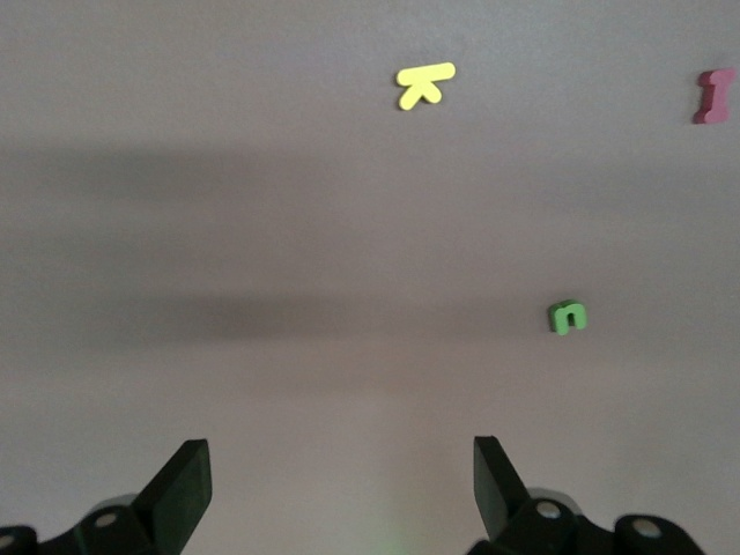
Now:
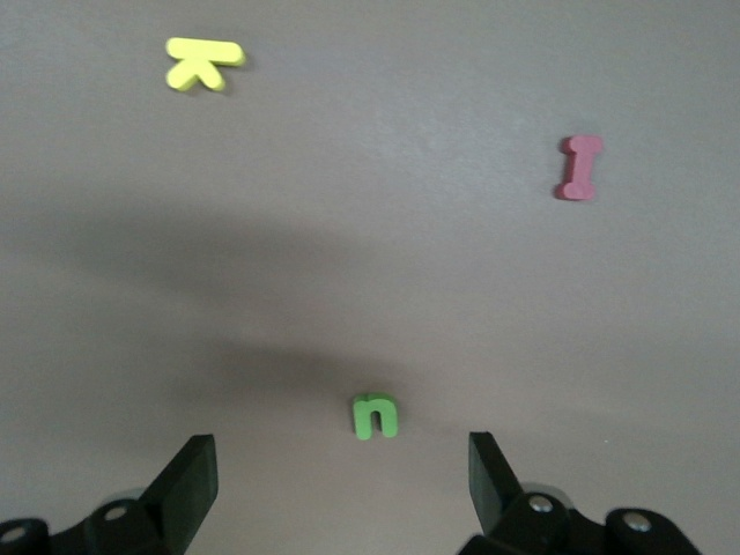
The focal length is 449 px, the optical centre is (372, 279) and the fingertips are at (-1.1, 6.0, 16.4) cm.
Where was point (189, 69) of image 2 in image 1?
[416, 92]
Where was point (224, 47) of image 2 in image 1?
[442, 68]
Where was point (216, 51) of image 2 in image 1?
[436, 72]
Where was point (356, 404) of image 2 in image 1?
[556, 311]
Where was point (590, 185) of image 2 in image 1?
[727, 109]
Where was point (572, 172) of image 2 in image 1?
[712, 101]
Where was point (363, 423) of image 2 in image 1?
[562, 324]
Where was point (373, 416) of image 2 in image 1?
[568, 317]
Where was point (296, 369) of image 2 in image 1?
[508, 296]
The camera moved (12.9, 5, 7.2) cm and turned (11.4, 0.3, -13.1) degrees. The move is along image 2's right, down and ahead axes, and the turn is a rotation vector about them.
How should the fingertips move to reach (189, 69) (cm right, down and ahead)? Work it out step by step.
Same point in image 1: (416, 92)
Lens distortion: small
Without the rotation = (416, 92) rotated by (-11.4, -0.3, 13.1) degrees = (440, 203)
Parallax in x = 440 − 189 = 251 px
Pixels from centre = 440 − 372 = 68 px
Depth = (focal length × move right − pixels from centre × move ahead) ÷ parallax = (449 × 12.9 − 68 × 7.2) ÷ 251 = (5792.1 − 489.6) ÷ 251 = 5302.5 ÷ 251 = 21.1 cm
Right of the camera ≈ -8.7 cm
Down from the camera ≈ -10.0 cm
Offset = (right, down, depth) − fingertips = (-8.7, -10.0, 21.1) − (-1.1, 6.0, 16.4) = (-7.6, -16.0, 4.7) cm
Is that point where the fingertips would close? no
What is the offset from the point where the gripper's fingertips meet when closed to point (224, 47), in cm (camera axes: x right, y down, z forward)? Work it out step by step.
Same point in image 1: (442, 68)
Lens distortion: small
Without the rotation = (442, 68) rotated by (-11.4, -0.3, 13.1) degrees = (468, 188)
Parallax in x = 468 − 224 = 244 px
Pixels from centre = 468 − 372 = 96 px
Depth = (focal length × move right − pixels from centre × move ahead) ÷ parallax = (449 × 12.9 − 96 × 7.2) ÷ 244 = (5792.1 − 691.2) ÷ 244 = 5100.9 ÷ 244 = 20.9 cm
Right of the camera = (x − centre x) × depth ÷ focal length = (224 − 372) × 20.9 ÷ 449 = -6.9 cm
Down from the camera = (y − centre y) × depth ÷ focal length = (47 − 279) × 20.9 ÷ 449 = -10.8 cm
Offset = (right, down, depth) − fingertips = (-6.9, -10.8, 20.9) − (-1.1, 6.0, 16.4) = (-5.8, -16.8, 4.5) cm
Is that point where the fingertips would close? no
